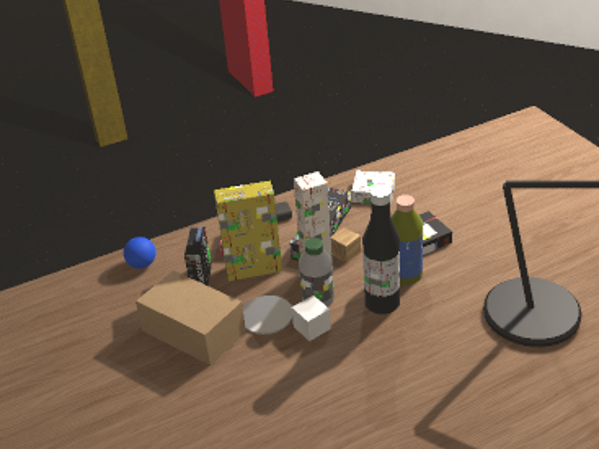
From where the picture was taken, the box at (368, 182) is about 1.73m away.
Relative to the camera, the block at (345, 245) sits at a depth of 1.55m.
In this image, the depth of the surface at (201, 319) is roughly 1.39m.
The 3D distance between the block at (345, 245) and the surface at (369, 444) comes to 0.41m.
